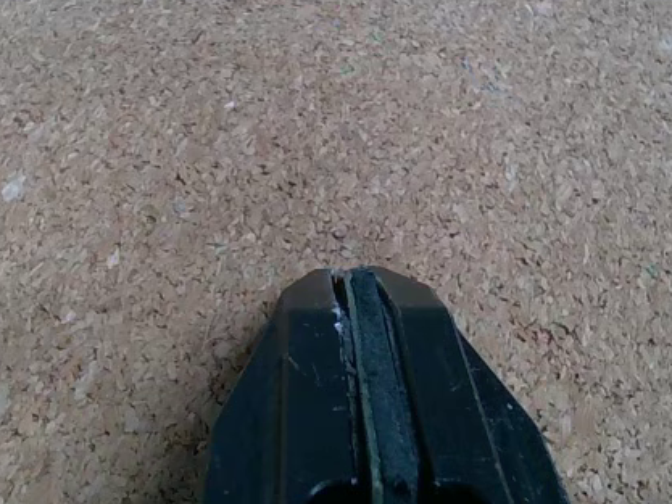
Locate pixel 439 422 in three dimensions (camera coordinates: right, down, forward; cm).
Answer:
(1.0, 1.7, 6.5)

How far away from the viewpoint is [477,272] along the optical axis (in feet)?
0.377

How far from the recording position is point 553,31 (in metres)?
0.146

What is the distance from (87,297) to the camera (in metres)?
0.103

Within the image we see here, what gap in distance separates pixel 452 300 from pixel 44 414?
0.069 m

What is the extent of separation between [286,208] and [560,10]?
0.277 feet

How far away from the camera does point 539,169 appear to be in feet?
0.416

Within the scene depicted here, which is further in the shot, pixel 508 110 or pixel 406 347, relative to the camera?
pixel 508 110

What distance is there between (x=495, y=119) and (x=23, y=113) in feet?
0.309

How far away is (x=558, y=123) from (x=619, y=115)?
0.56 inches

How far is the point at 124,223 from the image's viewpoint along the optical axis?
11.0 centimetres

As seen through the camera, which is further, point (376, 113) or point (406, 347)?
point (376, 113)

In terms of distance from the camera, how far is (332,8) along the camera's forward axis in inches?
5.56

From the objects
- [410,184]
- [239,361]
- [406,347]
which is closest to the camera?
[406,347]

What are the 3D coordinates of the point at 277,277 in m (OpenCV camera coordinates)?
(-0.010, 0.004, 0.109)

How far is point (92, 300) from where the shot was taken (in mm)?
103

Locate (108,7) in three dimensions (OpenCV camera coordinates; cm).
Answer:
(-5.0, -5.4, 13.5)

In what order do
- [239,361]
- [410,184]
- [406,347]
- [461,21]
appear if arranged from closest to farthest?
[406,347], [239,361], [410,184], [461,21]

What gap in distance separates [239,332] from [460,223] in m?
0.045

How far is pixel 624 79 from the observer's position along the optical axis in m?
0.141

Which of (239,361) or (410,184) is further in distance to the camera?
(410,184)

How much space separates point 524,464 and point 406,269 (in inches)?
2.08

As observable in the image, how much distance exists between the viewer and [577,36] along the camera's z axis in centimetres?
14.6
